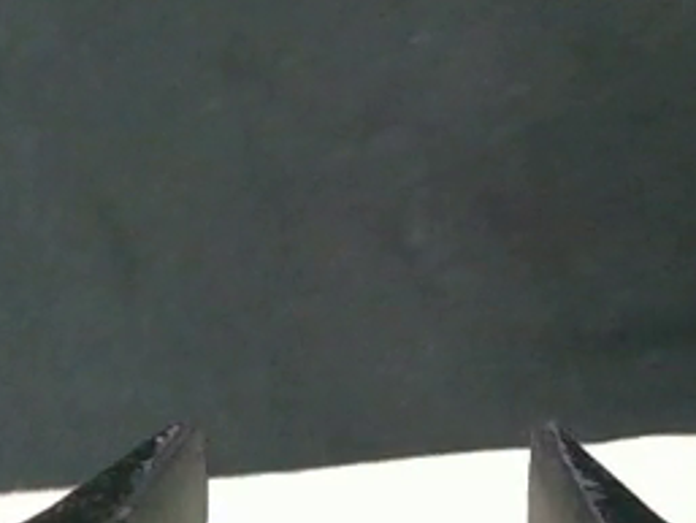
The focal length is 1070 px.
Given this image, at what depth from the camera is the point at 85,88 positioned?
227 mm

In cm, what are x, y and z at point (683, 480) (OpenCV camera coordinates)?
(6.7, 4.4, 20.7)

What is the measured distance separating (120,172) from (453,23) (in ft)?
0.258

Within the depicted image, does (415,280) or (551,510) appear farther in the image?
(415,280)

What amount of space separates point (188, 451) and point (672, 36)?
0.366 feet

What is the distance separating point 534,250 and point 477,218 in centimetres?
1.3

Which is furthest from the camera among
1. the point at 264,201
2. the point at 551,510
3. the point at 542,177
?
the point at 264,201

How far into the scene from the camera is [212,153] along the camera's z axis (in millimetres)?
222

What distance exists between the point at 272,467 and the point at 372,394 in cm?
3.2

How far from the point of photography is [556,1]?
191 mm

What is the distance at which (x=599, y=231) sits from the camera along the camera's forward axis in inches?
7.86

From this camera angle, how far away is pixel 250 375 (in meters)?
0.233

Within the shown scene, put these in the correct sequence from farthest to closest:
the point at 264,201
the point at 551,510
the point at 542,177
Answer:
the point at 264,201 > the point at 542,177 > the point at 551,510

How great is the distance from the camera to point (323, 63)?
0.209m

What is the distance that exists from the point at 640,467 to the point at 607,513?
10.9 centimetres

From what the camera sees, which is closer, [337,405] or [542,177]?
[542,177]

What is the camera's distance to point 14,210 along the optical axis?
0.241m

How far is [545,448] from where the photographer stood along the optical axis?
0.442ft

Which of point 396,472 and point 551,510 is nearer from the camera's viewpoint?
point 551,510

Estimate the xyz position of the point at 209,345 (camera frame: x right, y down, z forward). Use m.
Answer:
(-0.030, 0.019, 0.234)

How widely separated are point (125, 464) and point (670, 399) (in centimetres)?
11.7

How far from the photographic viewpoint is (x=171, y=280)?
233mm

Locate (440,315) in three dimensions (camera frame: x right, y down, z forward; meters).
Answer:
(0.019, 0.011, 0.215)
